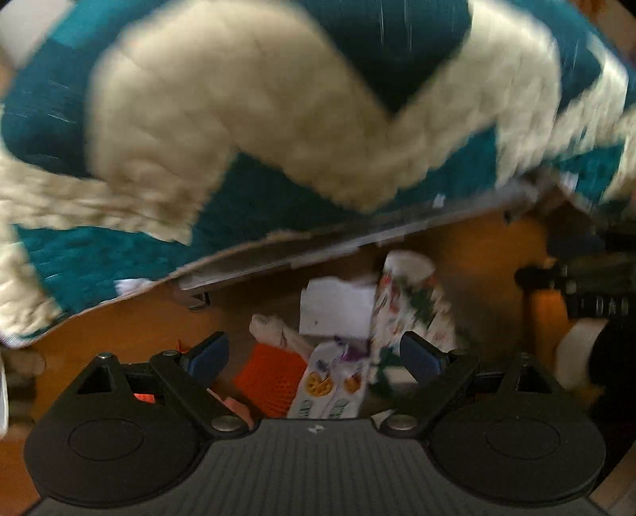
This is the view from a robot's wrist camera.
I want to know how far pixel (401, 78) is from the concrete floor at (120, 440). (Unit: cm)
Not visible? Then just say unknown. unknown
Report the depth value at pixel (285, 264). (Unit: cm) 36.9 cm
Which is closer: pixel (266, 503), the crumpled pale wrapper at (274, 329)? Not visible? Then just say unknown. pixel (266, 503)
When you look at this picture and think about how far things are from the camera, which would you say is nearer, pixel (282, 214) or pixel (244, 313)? pixel (282, 214)
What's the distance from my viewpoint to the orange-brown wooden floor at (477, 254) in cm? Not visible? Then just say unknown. 45.5 cm
